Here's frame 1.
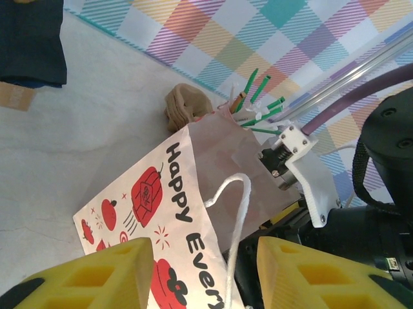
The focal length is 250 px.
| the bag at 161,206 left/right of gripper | left |
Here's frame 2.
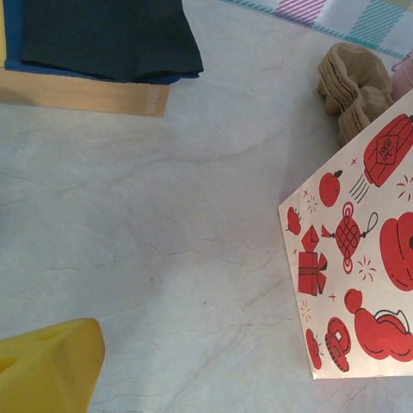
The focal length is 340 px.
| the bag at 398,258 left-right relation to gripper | right |
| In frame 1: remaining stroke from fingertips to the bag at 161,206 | 112 mm |
